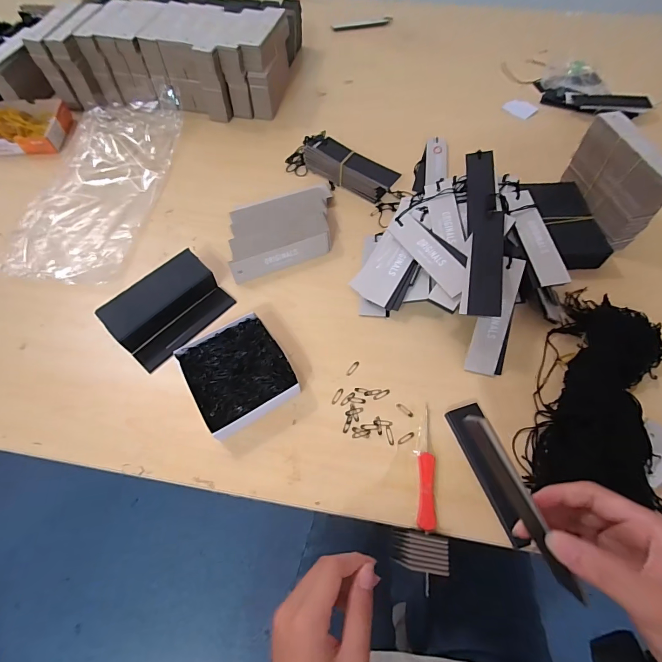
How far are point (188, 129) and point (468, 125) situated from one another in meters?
0.466

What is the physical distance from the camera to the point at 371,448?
355 mm

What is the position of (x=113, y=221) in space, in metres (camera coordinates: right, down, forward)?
(-0.305, -0.154, 0.504)

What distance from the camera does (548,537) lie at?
0.231 metres

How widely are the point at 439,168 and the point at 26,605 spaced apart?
4.283ft

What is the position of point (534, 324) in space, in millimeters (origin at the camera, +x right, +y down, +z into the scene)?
(236, -7, 417)

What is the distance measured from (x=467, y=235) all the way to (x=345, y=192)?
0.204 m

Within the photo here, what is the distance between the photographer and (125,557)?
0.920 metres

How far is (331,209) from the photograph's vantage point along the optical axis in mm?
512

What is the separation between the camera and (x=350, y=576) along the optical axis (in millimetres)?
278

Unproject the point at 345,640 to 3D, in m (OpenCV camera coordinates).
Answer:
(0.010, 0.220, 0.256)

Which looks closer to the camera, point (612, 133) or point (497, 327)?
point (497, 327)

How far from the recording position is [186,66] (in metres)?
0.557

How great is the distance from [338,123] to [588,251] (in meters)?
0.439

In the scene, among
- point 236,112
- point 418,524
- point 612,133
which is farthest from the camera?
point 236,112

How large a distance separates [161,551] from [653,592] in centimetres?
104.4

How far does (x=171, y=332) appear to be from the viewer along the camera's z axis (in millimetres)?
411

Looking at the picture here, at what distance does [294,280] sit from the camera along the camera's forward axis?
452mm

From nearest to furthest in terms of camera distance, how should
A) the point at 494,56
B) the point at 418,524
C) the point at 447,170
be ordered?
1. the point at 418,524
2. the point at 447,170
3. the point at 494,56

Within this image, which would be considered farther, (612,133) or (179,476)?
(612,133)

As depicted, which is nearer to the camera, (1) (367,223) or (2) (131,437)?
(2) (131,437)

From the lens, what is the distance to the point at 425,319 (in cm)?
42.1

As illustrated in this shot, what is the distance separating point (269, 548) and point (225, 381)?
797mm
